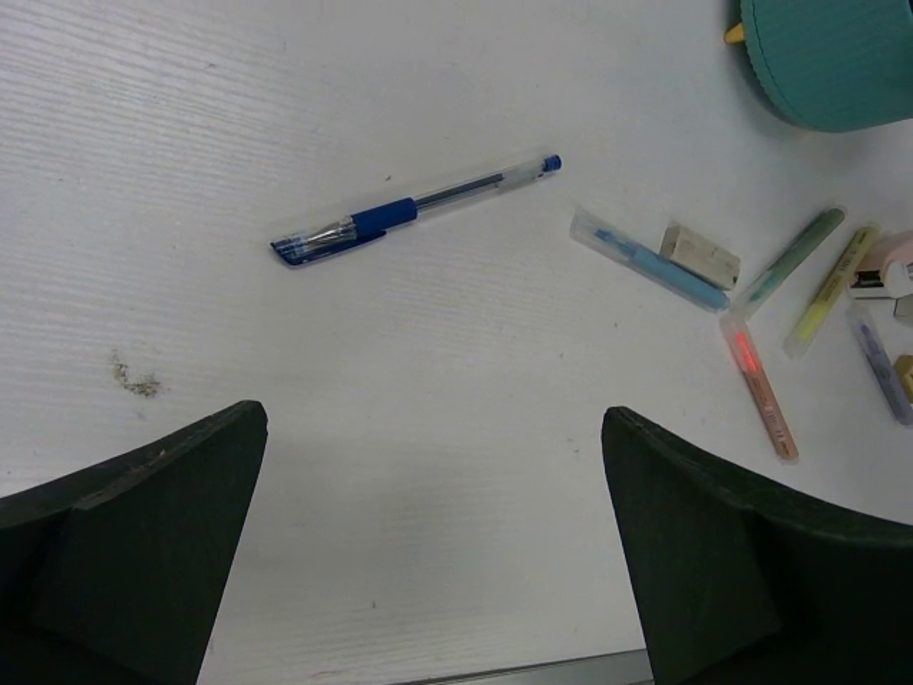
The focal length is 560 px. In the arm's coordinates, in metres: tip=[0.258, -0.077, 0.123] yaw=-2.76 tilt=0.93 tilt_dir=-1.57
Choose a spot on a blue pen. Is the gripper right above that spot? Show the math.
Blue pen: pixel (300, 249)
Spot straight below the gripper: (330, 378)
Error right in the image: about -0.014 m
Error up in the image: about 0.055 m
Image right, in the arm's axes = (cos(yaw), sin(yaw)) = (cos(-2.76), sin(-2.76)) = (-0.928, -0.372)
Image up, in the arm's axes = (-sin(yaw), cos(yaw)) = (0.372, -0.928)
Move = error right * image right + error up * image up = -0.014 * (-0.928, -0.372) + 0.055 * (0.372, -0.928) = (0.033, -0.046) m
Goal = tip + move = (0.258, -0.077) + (0.033, -0.046) = (0.291, -0.123) m
Length of the move = sqrt(0.033^2 + (-0.046)^2) = 0.057 m
Lined up (within 0.02 m)? 0.057 >= 0.02, so no
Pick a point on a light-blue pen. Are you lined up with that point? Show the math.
Light-blue pen: pixel (591, 231)
Spot straight below the gripper: (330, 378)
Error right in the image: about 0.137 m
Error up in the image: about 0.073 m
Image right, in the arm's axes = (cos(yaw), sin(yaw)) = (cos(-2.76), sin(-2.76)) = (-0.928, -0.372)
Image up, in the arm's axes = (-sin(yaw), cos(yaw)) = (0.372, -0.928)
Move = error right * image right + error up * image up = 0.137 * (-0.928, -0.372) + 0.073 * (0.372, -0.928) = (-0.100, -0.119) m
Goal = tip + move = (0.258, -0.077) + (-0.100, -0.119) = (0.158, -0.196) m
Length of the move = sqrt((-0.100)^2 + (-0.119)^2) = 0.155 m
Lined up (within 0.02 m)? 0.155 >= 0.02, so no
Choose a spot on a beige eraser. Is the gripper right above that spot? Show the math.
Beige eraser: pixel (686, 249)
Spot straight below the gripper: (330, 378)
Error right in the image: about 0.198 m
Error up in the image: about 0.067 m
Image right, in the arm's axes = (cos(yaw), sin(yaw)) = (cos(-2.76), sin(-2.76)) = (-0.928, -0.372)
Image up, in the arm's axes = (-sin(yaw), cos(yaw)) = (0.372, -0.928)
Move = error right * image right + error up * image up = 0.198 * (-0.928, -0.372) + 0.067 * (0.372, -0.928) = (-0.159, -0.136) m
Goal = tip + move = (0.258, -0.077) + (-0.159, -0.136) = (0.099, -0.213) m
Length of the move = sqrt((-0.159)^2 + (-0.136)^2) = 0.209 m
Lined up (within 0.02 m)? 0.209 >= 0.02, so no
